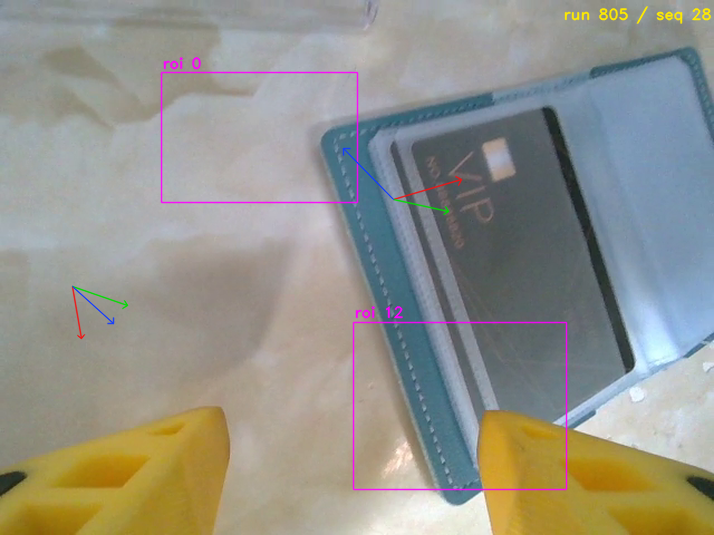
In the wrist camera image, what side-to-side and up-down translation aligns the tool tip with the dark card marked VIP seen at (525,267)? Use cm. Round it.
5 centimeters right, then 2 centimeters up.
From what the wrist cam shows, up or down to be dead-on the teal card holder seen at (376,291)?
Up.
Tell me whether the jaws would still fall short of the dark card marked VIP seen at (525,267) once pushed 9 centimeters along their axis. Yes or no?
No.
